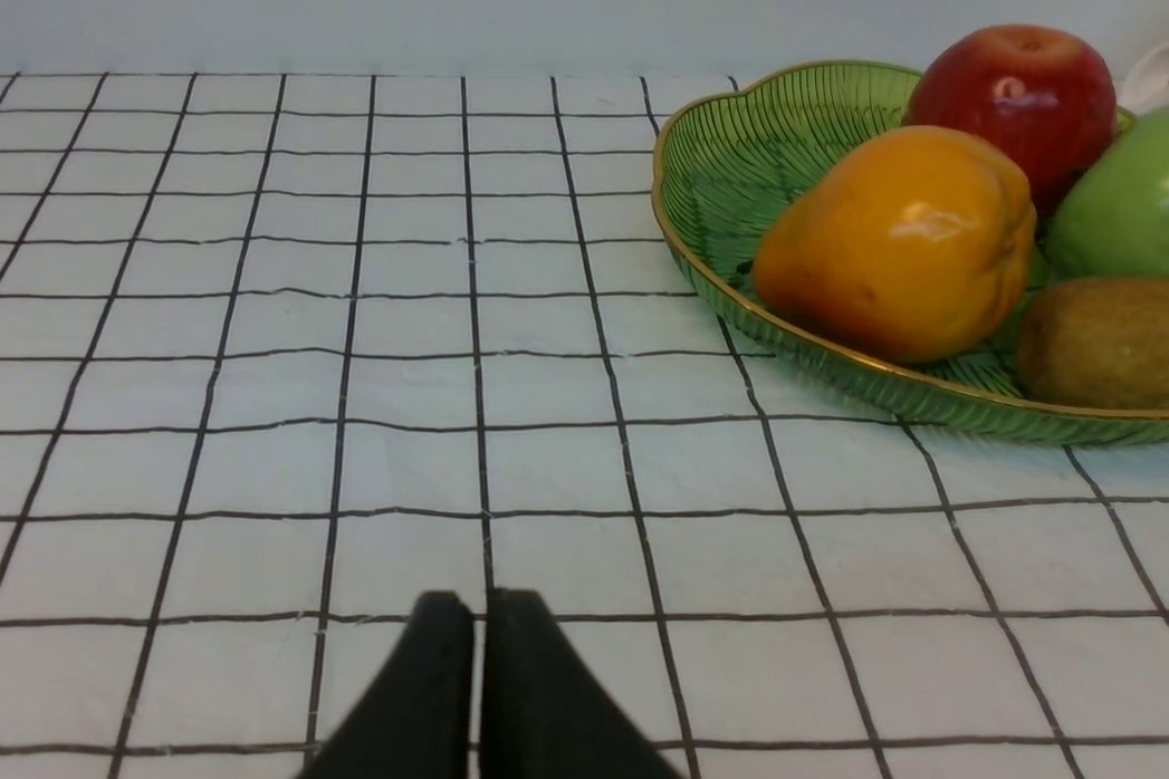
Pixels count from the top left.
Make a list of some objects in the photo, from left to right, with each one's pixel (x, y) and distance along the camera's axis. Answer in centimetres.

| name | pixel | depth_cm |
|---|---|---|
| green basket | [726, 166] | 44.4 |
| orange fruit | [917, 244] | 32.2 |
| red apple | [1044, 96] | 39.7 |
| brown potato | [1093, 342] | 33.2 |
| green fruit | [1114, 220] | 35.9 |

